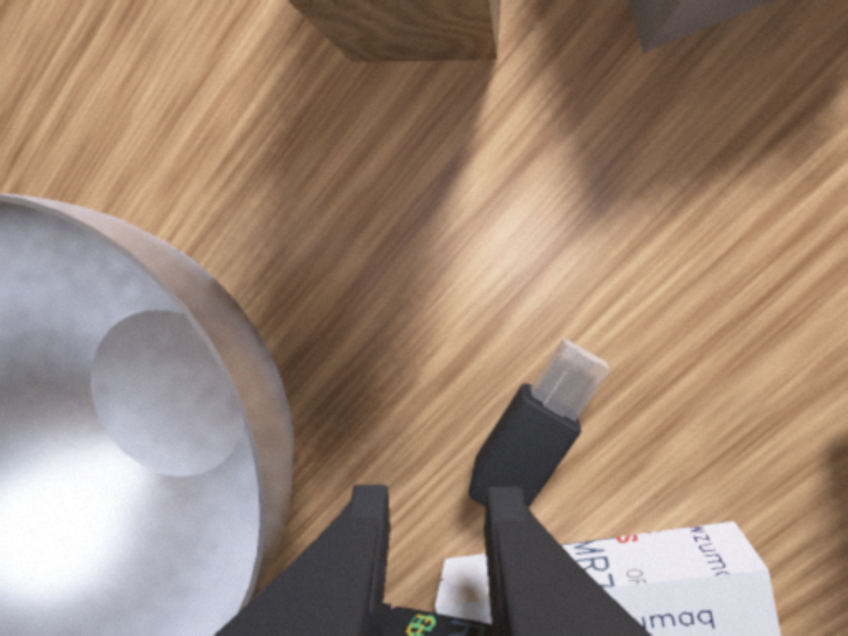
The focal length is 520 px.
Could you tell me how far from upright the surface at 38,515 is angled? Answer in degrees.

Around 38°

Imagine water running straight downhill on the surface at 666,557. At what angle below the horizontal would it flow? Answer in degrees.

Around 90°

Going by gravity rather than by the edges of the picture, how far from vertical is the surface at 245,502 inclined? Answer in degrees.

Around 46°

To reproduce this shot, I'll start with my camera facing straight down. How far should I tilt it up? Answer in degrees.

Around 15°

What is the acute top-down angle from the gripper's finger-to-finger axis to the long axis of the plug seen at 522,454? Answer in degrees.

Around 61°

